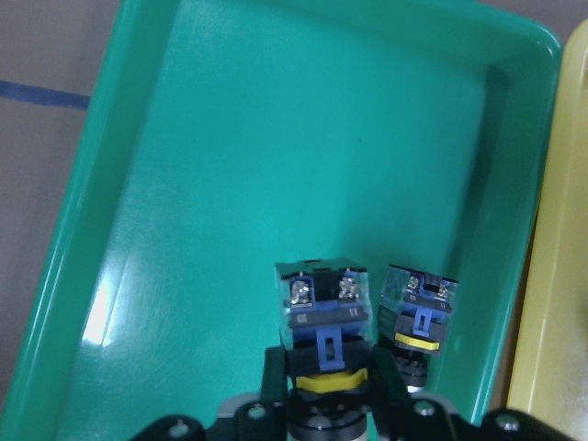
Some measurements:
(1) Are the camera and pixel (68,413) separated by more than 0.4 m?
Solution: Nope
